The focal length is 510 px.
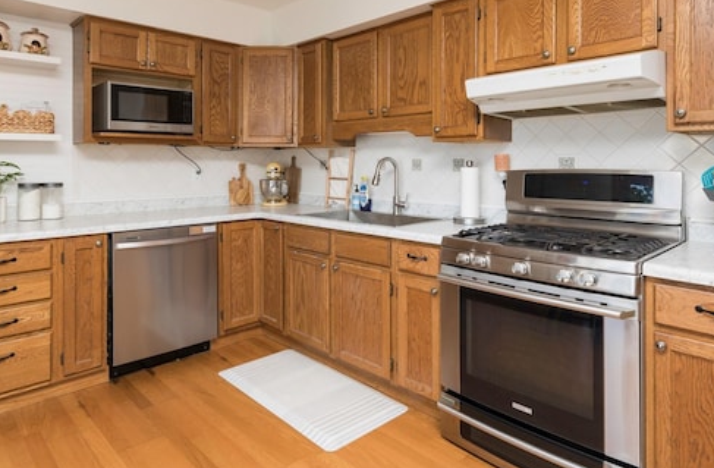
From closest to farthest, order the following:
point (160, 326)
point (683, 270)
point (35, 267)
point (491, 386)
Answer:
1. point (683, 270)
2. point (491, 386)
3. point (35, 267)
4. point (160, 326)

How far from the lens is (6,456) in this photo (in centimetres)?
225

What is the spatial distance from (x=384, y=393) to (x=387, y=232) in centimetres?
93

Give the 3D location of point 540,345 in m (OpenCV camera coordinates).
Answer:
(0.73, 0.44, 2.06)

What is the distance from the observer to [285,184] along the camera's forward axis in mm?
4117

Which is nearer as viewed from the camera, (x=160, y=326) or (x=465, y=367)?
(x=465, y=367)

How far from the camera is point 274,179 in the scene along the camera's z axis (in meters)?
4.08

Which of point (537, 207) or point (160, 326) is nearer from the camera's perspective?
point (537, 207)

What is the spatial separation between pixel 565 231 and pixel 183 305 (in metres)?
2.31

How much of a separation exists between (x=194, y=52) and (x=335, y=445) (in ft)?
9.14

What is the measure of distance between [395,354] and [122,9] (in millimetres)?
2733

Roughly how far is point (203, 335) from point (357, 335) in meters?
1.12

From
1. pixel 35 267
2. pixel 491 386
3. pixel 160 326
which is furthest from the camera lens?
pixel 160 326

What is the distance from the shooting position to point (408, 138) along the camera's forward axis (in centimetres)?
346

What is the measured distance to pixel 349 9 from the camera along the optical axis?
332cm

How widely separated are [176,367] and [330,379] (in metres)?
1.01

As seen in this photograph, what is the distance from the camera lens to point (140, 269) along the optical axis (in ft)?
10.0

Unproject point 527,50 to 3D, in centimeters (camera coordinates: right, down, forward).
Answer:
(80, -87, 243)

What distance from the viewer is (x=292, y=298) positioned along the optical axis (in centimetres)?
343

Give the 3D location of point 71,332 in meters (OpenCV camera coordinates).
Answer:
(-1.60, 0.55, 2.85)

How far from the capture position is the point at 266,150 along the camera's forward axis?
4.47 metres

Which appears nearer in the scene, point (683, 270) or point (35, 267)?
point (683, 270)

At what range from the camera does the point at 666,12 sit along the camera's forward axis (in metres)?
2.04
